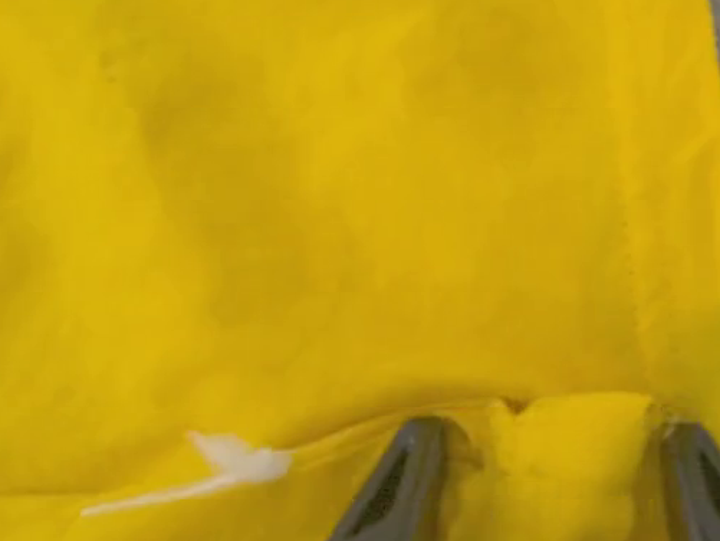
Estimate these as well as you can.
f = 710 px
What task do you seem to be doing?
I seem to be handling a piece of cloth, perhaps to fold or move it.
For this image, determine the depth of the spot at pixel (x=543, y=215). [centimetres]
It's roughly 10.1 cm from the lens.
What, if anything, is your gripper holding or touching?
Yellow fabric
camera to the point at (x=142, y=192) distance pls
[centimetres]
That's 12.1 cm.
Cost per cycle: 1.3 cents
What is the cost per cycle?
1.3 cents
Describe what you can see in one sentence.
A piece of yellow fabric with a stitched seam fills most of the view, with two grey gripper fingers at the bottom and a small white mark or scrap near the lower left.
